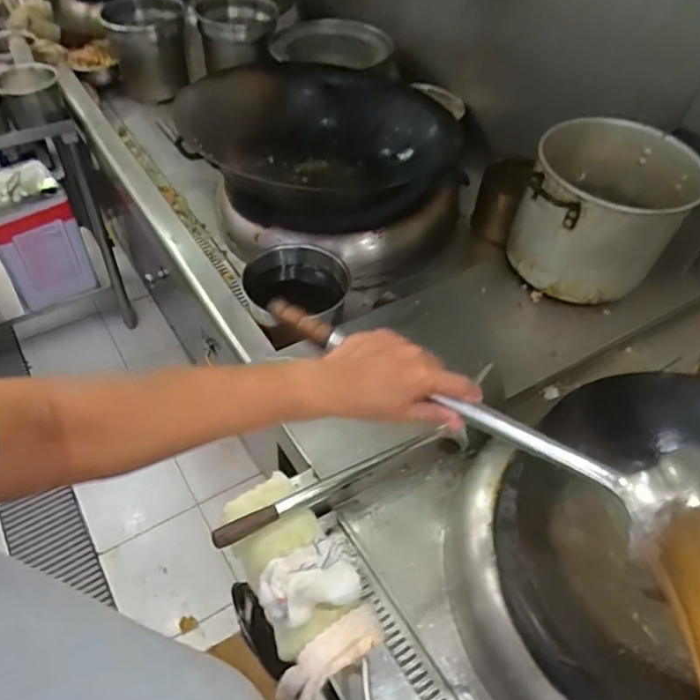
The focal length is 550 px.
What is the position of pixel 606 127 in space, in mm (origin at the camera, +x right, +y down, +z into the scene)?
(448, -390, 1031)

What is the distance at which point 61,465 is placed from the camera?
15.29 inches

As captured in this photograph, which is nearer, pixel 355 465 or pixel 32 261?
pixel 355 465

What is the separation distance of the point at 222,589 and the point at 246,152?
41.38 inches

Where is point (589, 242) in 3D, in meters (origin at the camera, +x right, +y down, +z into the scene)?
(0.386, -0.173, 0.944)

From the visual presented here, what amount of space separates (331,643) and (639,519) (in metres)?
0.368

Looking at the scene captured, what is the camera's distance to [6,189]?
1469 millimetres

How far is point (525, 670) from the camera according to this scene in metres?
0.647

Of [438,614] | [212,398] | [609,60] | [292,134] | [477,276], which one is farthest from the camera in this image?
[609,60]

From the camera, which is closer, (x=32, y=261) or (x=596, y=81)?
(x=32, y=261)

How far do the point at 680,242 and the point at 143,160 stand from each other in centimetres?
121.1

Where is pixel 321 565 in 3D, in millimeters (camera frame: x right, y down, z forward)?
(-35, 260, 654)

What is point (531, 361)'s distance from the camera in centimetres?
96.8

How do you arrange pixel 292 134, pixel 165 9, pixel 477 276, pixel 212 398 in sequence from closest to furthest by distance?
pixel 212 398 < pixel 477 276 < pixel 292 134 < pixel 165 9

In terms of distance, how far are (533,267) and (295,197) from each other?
0.449m

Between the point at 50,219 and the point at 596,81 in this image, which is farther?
the point at 596,81

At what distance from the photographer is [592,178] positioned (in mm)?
1085

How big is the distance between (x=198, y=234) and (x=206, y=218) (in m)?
0.122

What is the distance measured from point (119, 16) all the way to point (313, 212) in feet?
3.431

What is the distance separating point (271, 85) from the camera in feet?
4.075

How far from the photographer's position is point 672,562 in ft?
1.508

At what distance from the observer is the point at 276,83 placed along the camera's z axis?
124.4 centimetres

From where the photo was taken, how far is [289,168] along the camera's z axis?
4.033ft
